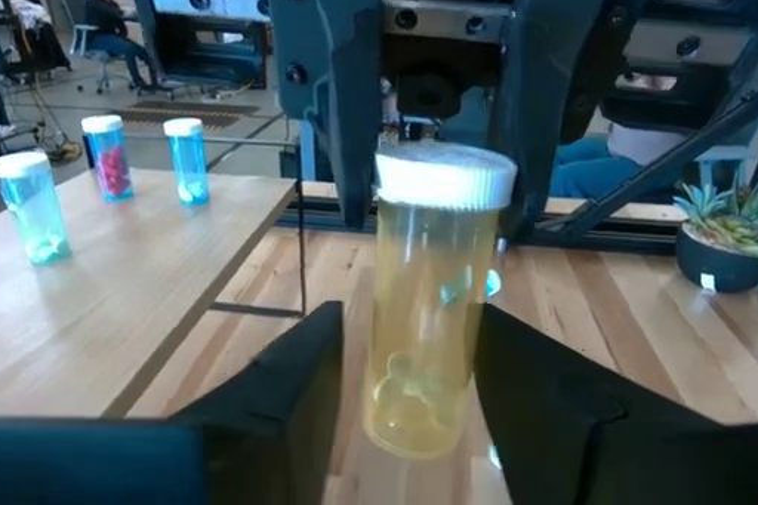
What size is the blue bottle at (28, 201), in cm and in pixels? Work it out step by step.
Physical span ≈ 6.6 cm
Edge pixels: (16, 152), (44, 263)
Apparent span = √((44 - 16)² + (263 - 152)²) = 114 px
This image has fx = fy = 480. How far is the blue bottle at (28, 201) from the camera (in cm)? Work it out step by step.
Distance from the camera = focal length × physical span / apparent span = 480 × 6.6 / 114 = 27.8 cm
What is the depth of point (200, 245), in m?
0.309
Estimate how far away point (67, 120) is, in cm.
409.0
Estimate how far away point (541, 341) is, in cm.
8.4
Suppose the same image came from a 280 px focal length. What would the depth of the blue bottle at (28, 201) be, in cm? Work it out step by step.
Distance from the camera = focal length × physical span / apparent span = 280 × 6.6 / 114 = 16.2 cm
